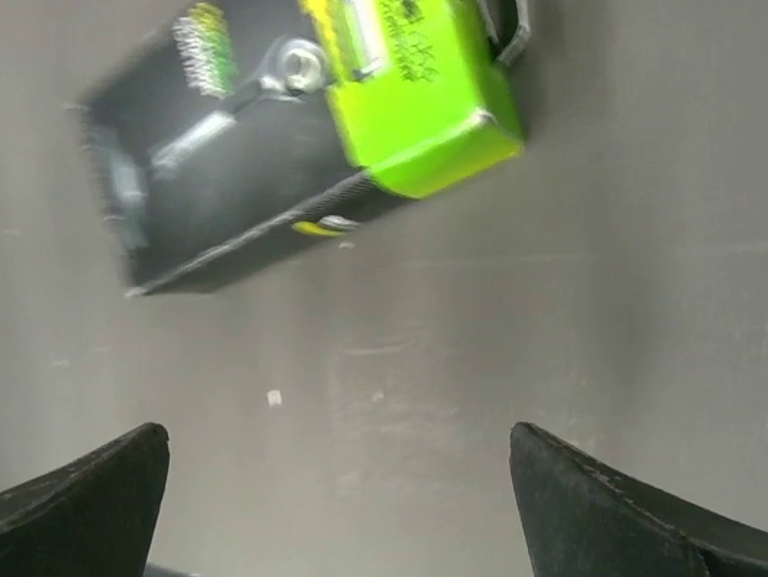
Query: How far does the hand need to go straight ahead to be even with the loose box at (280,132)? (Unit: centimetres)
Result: 12.5
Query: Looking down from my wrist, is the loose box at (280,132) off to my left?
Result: Yes.
